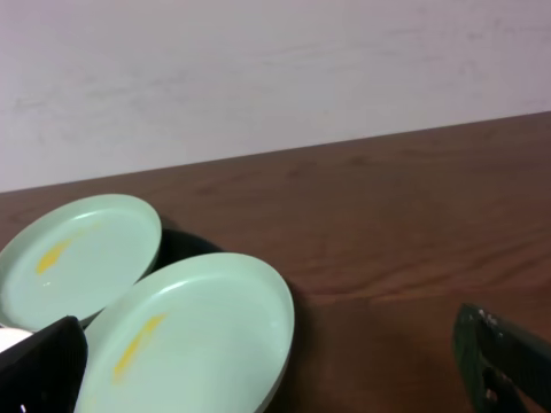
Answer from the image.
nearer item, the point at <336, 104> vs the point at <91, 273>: point at <91, 273>
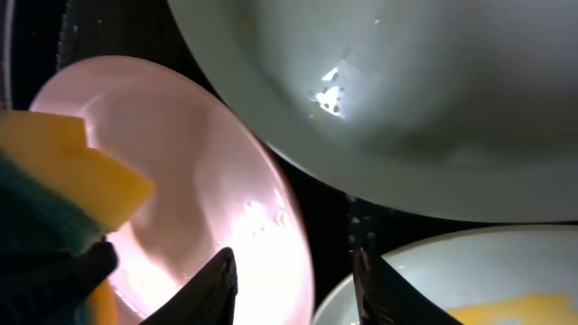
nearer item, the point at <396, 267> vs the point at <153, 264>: point at <396, 267>
